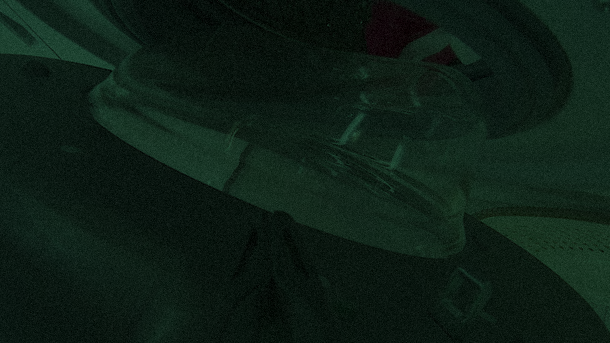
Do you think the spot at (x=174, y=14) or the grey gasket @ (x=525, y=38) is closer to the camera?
The grey gasket @ (x=525, y=38)
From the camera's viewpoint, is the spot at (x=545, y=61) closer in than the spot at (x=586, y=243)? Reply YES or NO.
YES
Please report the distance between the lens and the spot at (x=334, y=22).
402 millimetres
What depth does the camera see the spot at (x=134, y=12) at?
227 millimetres
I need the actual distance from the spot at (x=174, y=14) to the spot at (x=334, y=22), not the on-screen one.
181 millimetres
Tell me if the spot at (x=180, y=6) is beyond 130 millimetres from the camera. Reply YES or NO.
YES
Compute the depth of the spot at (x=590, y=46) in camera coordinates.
153 millimetres
